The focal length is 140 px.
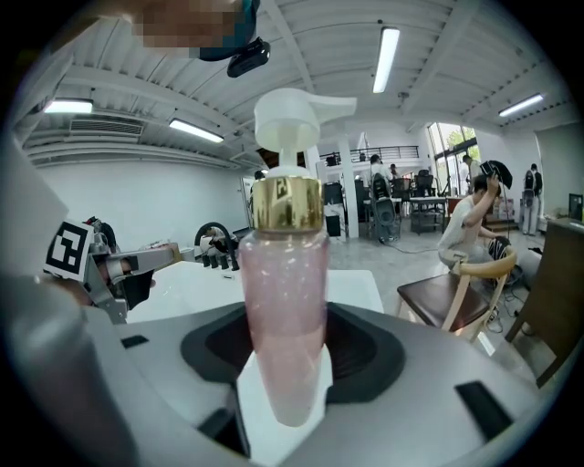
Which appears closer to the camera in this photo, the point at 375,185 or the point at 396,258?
the point at 396,258

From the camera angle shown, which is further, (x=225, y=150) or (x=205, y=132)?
(x=225, y=150)

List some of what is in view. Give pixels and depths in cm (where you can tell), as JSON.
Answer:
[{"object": "bottle", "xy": [285, 310]}, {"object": "white bathtub", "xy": [357, 286], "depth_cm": 46.6}]

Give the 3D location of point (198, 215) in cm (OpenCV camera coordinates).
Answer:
(-251.3, -45.6, 320.9)

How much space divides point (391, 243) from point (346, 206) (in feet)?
4.348

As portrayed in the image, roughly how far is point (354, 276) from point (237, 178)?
516.0 cm

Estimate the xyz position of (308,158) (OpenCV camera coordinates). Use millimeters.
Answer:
(395, -1936, 3299)

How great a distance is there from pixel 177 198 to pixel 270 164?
2899 mm

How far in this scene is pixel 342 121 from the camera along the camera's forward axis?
2506mm

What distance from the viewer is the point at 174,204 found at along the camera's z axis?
258.1 cm

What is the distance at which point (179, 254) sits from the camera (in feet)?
6.594

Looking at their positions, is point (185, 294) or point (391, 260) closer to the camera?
point (185, 294)

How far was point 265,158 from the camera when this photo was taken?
3.971 meters

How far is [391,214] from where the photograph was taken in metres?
2.094

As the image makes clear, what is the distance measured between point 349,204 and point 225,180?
3832 millimetres

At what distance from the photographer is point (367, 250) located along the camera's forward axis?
222.2 cm

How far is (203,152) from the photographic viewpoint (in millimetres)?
3127

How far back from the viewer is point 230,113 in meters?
1.998
